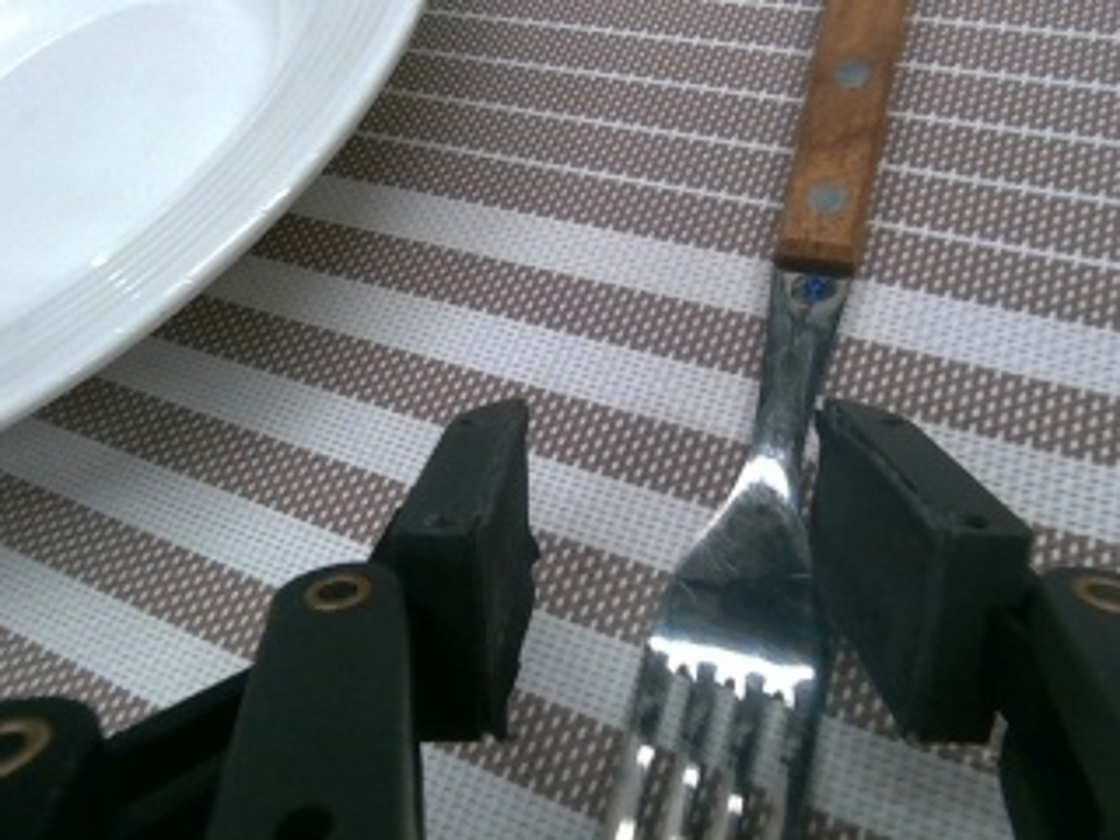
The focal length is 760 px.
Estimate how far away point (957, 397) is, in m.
0.11
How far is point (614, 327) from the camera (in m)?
0.13
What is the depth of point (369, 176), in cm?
15.1
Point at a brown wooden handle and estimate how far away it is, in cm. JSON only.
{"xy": [859, 47], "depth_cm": 13.4}
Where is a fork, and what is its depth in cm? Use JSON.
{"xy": [726, 642], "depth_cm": 8.8}
